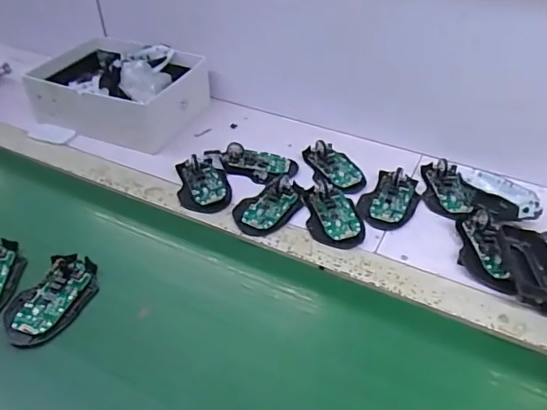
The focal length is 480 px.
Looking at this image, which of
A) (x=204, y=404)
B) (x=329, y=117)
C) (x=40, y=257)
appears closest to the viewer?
(x=204, y=404)

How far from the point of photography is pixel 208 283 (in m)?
0.546

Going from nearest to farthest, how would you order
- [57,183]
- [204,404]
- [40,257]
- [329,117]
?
[204,404] < [40,257] < [57,183] < [329,117]

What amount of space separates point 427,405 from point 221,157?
0.440 meters

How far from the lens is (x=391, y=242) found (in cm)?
61.9

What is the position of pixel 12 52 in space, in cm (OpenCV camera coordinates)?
(-54.7, -32.1, 100.8)

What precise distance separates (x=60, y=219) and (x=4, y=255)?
3.80 inches

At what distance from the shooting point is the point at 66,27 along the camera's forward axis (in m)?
1.138

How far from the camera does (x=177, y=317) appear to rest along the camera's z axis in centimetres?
51.4

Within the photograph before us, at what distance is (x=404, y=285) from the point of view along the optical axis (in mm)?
562

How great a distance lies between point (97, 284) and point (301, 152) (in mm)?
367

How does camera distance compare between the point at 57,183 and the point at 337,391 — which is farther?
the point at 57,183

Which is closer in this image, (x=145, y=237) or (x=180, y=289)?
(x=180, y=289)

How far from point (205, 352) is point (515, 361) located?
32.7 centimetres

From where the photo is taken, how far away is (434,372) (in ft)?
1.696

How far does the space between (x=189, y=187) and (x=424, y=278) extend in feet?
1.115

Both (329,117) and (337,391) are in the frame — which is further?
(329,117)

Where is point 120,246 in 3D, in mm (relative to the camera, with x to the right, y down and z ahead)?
(-189, 51, 592)

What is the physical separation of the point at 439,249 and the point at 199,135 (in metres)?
0.420

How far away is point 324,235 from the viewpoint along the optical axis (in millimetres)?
618

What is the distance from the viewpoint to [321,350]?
1.637 ft

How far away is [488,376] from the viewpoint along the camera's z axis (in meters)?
0.512

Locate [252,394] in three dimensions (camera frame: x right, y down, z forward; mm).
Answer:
(-20, 184, 467)
